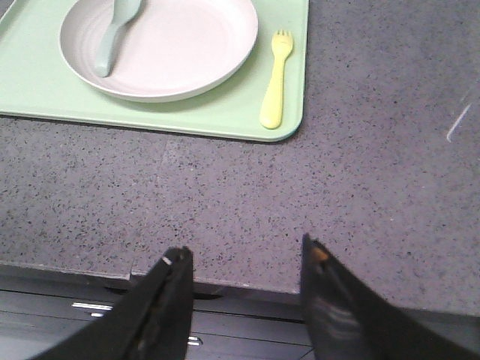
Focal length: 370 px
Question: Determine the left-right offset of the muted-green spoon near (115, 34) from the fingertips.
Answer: left by 15.1 centimeters

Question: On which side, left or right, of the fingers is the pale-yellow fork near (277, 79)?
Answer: right

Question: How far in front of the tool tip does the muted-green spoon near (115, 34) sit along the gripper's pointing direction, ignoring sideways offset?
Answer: about 37.1 centimeters

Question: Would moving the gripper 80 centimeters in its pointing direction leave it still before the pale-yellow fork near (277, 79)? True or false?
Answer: false

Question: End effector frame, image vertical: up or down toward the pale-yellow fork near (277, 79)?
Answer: up

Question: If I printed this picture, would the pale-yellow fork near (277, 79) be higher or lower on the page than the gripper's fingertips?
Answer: higher

